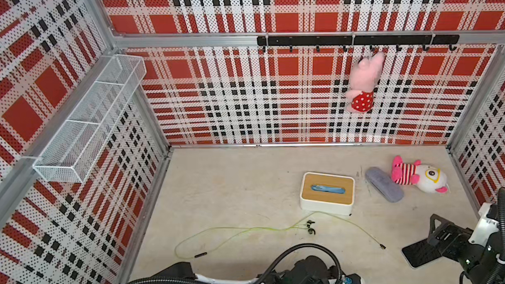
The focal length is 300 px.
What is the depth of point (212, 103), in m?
1.129
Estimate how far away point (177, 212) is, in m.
1.050
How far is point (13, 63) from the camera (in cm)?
61.4
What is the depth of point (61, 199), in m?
0.735
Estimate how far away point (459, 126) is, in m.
1.198
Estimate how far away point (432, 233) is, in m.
0.672
